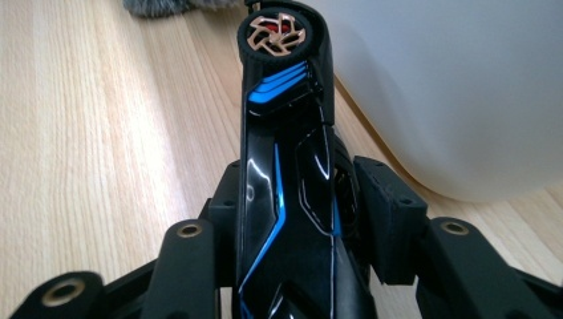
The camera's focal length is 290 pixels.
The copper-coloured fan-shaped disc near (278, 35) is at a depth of eight centimetres.
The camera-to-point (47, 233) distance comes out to twelve centimetres.
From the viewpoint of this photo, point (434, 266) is six centimetres away.
